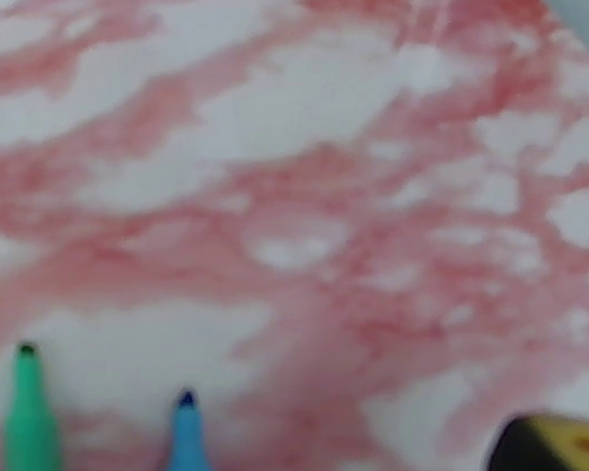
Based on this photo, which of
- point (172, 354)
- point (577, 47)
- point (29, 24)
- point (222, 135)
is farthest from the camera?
point (577, 47)

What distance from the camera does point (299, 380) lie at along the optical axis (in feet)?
0.726

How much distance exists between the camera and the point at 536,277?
258mm

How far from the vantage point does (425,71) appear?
12.95 inches

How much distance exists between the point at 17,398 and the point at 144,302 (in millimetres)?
54

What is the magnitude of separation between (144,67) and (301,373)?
154mm

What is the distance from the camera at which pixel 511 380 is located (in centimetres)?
23.0

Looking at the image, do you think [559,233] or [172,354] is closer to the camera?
[172,354]

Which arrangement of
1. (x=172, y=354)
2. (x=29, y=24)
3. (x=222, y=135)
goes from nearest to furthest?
(x=172, y=354) → (x=222, y=135) → (x=29, y=24)

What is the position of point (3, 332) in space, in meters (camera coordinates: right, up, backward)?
(-0.086, -0.031, -0.216)

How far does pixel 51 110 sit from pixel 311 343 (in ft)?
0.455

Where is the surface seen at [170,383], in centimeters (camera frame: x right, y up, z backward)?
(-3.4, -4.3, -21.5)

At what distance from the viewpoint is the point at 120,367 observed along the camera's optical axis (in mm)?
215

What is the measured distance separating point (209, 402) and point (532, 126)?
0.187 metres

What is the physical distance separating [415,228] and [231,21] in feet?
0.452

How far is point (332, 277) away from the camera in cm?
24.8

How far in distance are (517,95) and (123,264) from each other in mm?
193

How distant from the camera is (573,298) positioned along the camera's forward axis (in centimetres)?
25.4

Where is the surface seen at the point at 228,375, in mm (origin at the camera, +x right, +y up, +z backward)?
(-18, -41, -219)

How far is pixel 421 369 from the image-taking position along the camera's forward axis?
22.9 cm

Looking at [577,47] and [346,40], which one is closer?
[346,40]

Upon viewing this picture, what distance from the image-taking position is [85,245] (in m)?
0.242

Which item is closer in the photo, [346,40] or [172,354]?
[172,354]
